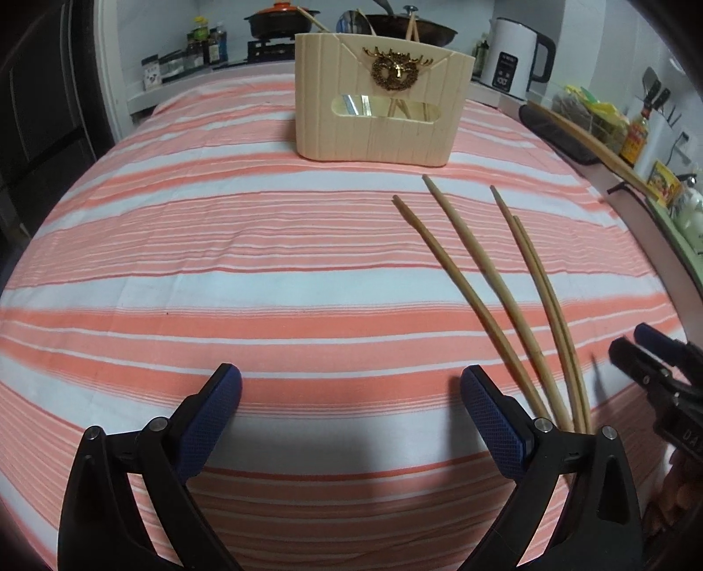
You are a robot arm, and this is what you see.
- the spot at (x=205, y=385) observed depth: 8.7 cm
- the cream utensil holder at (x=379, y=99) distance from lens: 18.6 cm
- distance from camera to the pink-and-white striped tablecloth at (x=219, y=263): 15.1 cm
- measured depth of the spot at (x=402, y=273): 15.4 cm
- the spot at (x=339, y=140) to the spot at (x=194, y=288) depth separation: 7.7 cm
- closest to lens, the spot at (x=418, y=259) or the spot at (x=260, y=178): the spot at (x=418, y=259)
- measured depth of the spot at (x=400, y=334): 13.1 cm
